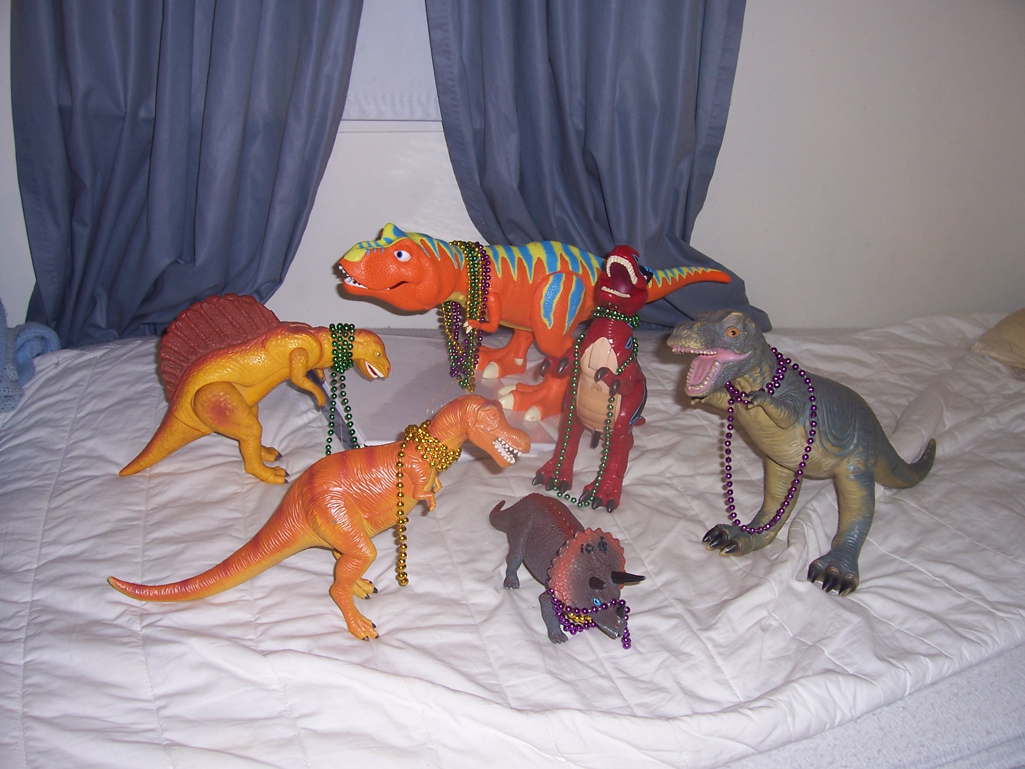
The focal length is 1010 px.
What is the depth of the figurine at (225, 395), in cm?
119.0
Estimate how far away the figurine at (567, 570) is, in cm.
97.0
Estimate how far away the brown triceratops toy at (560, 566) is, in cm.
97.0
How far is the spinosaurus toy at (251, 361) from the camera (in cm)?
119.0
